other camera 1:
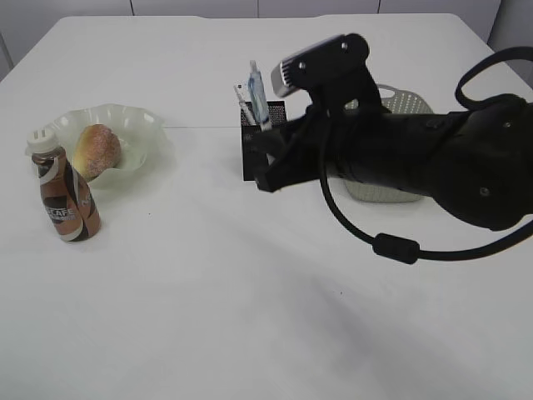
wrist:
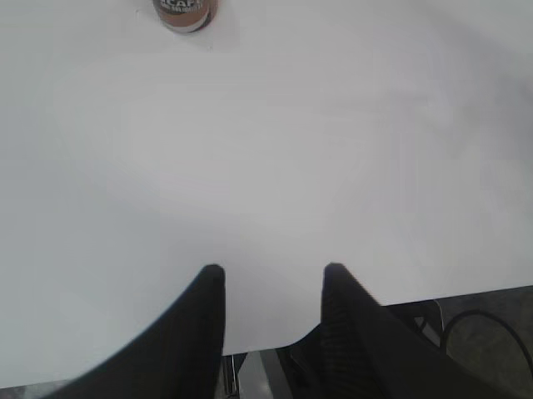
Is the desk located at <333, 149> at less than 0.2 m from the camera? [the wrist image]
Nope.

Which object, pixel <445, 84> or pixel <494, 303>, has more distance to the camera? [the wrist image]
It would be pixel <494, 303>.

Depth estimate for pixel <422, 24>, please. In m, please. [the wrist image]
I'd say 0.407 m.

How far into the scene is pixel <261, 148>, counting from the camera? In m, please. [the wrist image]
0.383 m from the camera.

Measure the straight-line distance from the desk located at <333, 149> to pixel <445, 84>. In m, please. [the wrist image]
Roughly 0.130 m in a straight line.

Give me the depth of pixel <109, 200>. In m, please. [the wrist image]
Its depth is about 0.366 m.

